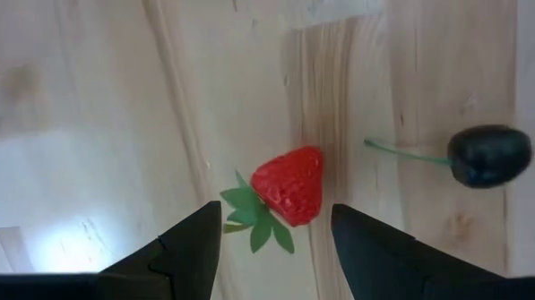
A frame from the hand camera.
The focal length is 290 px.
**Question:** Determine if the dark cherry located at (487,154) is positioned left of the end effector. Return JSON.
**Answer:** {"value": false}

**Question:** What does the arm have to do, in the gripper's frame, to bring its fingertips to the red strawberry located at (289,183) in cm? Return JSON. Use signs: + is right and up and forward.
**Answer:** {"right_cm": 0.5, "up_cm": 0.9, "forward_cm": 0.9}

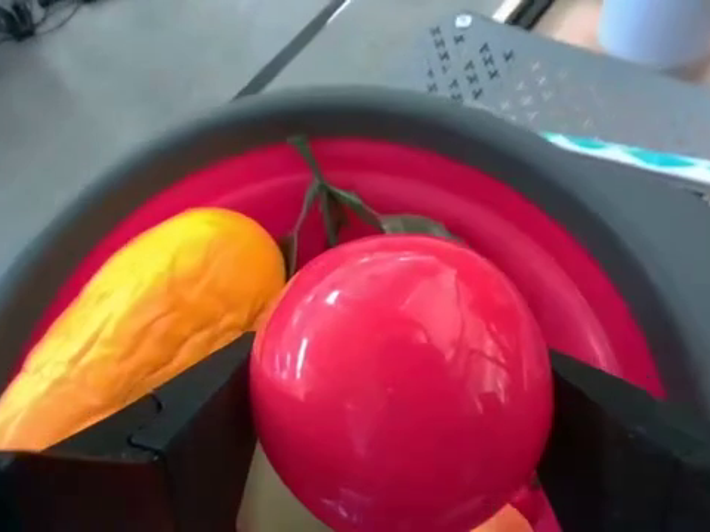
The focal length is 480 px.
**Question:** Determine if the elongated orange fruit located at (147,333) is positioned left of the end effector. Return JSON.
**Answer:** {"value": true}

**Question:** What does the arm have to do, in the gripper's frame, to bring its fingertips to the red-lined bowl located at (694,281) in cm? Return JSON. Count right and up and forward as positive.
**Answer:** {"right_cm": 7.1, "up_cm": 1.5, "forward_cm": 0.6}

